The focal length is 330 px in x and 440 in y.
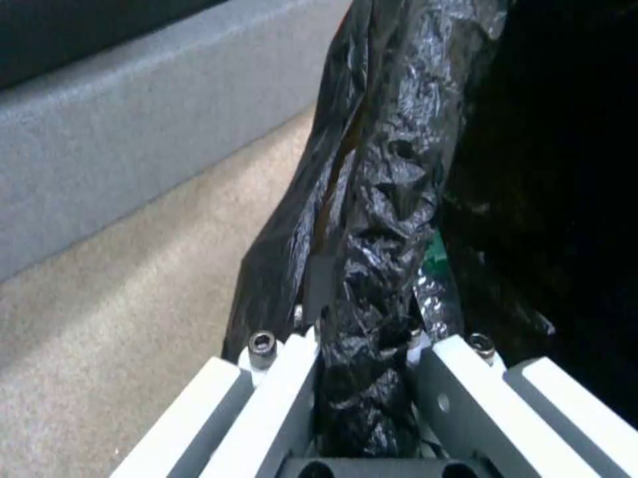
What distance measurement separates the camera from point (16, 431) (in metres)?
0.327

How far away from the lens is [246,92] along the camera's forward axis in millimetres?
468

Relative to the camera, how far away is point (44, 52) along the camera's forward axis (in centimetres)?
27.2

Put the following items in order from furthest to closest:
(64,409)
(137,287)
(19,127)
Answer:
1. (137,287)
2. (64,409)
3. (19,127)

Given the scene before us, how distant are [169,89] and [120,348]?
9.21 inches

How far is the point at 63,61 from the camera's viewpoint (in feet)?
0.949

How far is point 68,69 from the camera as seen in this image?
298 mm

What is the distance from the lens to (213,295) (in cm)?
42.5

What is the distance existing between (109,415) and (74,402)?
4.0 cm

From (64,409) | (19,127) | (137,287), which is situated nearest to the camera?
(19,127)

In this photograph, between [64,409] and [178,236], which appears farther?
[178,236]

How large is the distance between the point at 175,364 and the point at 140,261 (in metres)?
0.121

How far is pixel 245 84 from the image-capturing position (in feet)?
1.498

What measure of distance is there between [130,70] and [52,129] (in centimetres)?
8.3

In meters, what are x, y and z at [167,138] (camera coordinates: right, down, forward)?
(-0.196, -0.100, 0.413)

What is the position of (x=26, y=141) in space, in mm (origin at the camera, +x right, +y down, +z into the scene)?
(-273, -70, 298)

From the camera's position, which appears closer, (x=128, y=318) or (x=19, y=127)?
(x=19, y=127)

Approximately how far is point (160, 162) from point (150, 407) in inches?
9.04

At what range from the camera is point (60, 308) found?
15.13 inches

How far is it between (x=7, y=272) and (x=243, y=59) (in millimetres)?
340

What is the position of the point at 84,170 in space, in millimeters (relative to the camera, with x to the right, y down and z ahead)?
(-263, -60, 358)

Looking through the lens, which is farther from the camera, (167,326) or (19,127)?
(167,326)

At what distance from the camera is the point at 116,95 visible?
0.332 metres
